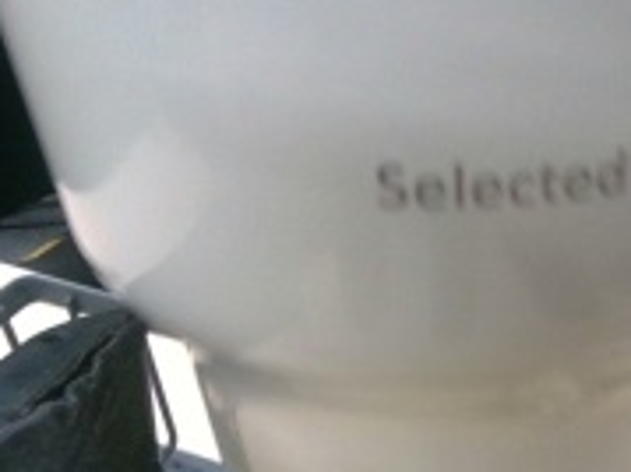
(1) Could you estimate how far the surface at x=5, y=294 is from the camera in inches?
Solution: Depth: 9.8 in.
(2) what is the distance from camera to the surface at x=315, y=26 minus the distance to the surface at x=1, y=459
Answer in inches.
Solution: Just about -1.0 in.
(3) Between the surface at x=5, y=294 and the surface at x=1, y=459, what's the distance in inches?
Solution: Approximately 7.6 in.
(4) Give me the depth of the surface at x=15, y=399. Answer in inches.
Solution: About 2.9 in from the camera.
